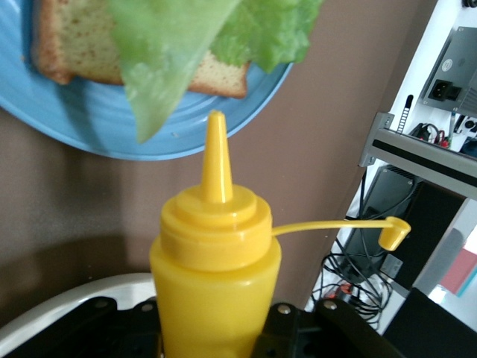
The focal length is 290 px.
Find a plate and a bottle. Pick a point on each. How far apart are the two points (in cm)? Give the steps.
Plate: at (86, 115), depth ~ 14.7 cm
Bottle: at (216, 253), depth ~ 8.3 cm
Difference in the image plane ~ 9.0 cm
Depth difference = 14.7 - 8.3 = 6.4 cm
Distance = sqrt(difference in the image plane**2 + depth difference**2) = sqrt(9.0**2 + 6.4**2) = 11.0 cm
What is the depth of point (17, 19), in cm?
11.5
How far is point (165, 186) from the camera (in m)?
0.216
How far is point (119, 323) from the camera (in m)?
0.108
